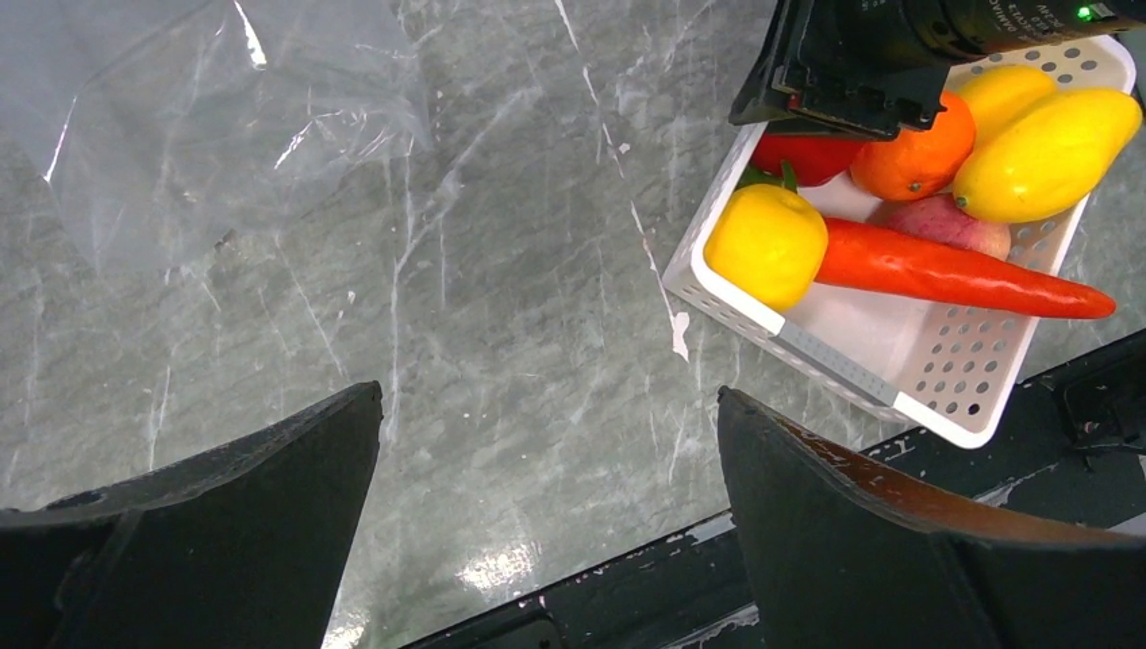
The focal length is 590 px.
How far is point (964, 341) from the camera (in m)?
0.388
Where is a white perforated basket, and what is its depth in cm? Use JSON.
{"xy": [920, 358], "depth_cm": 41.6}
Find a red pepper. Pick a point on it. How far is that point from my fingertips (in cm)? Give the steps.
Where the fingertips would meet: pixel (547, 397), depth ≈ 14.9 cm
Red pepper: pixel (881, 260), depth ≈ 36.0 cm
Ahead = object depth − fingertip depth = 36.0 − 14.9 = 21.1 cm
Right of the fingertips ≈ 19.9 cm
Down from the fingertips ≈ -6.0 cm
Distance = √(ahead² + right² + down²) = √(21.1² + 19.9² + (-6.0)²) = 29.6 cm
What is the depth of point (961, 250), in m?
0.349
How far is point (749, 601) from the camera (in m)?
0.384
